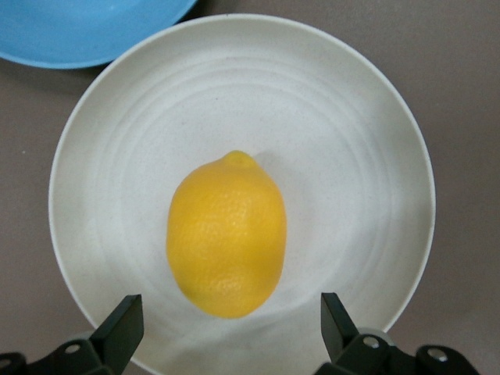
Euclidean the lemon at (226, 226)–the blue plate at (56, 34) = 16 centimetres
width of the lemon = 6 centimetres
real length of the lemon = 8 centimetres
farther of the blue plate and the lemon = The blue plate
